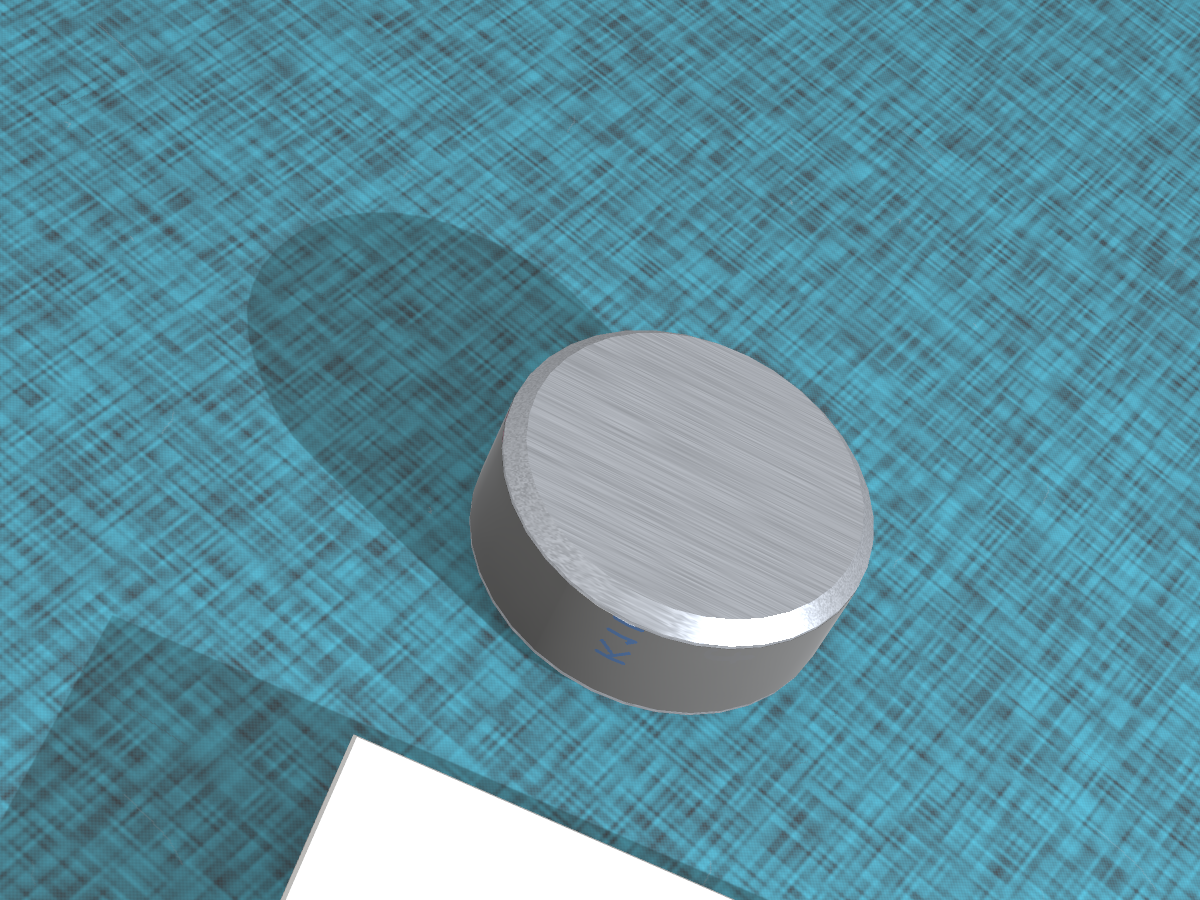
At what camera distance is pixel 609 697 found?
22.16 inches

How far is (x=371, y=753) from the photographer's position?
50.7cm

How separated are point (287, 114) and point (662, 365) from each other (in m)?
0.127

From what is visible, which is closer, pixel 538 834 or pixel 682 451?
pixel 538 834

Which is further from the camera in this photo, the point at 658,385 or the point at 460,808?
the point at 658,385

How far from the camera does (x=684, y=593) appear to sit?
0.546m

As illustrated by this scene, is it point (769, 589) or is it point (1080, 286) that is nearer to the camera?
point (769, 589)

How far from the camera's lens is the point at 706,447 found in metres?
0.573

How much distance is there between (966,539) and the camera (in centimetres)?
62.9

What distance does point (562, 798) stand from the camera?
549 millimetres

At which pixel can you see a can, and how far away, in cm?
[669, 522], 55.7 cm

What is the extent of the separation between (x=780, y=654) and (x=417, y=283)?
0.441 ft

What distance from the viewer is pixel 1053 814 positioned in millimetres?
586

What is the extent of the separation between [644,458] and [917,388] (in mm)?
115

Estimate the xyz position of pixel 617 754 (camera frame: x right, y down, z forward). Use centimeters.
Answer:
(0.4, 6.5, 56.0)

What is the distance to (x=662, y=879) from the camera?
20.08 inches

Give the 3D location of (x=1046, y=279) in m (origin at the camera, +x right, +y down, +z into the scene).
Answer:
(0.118, -0.045, 0.696)

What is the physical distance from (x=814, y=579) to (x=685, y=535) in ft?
0.096
